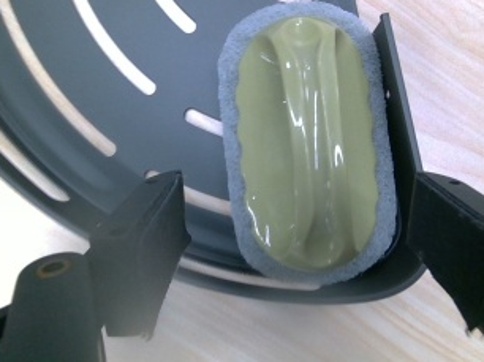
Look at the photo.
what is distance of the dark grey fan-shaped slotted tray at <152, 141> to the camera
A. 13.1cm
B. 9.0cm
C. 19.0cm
C.

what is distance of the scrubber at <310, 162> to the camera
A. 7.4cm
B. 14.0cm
B.

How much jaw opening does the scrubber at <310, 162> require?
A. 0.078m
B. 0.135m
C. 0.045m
A.

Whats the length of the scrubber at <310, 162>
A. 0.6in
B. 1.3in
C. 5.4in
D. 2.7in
C.

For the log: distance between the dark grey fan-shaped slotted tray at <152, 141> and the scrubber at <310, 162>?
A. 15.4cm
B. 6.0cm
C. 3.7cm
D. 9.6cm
D.

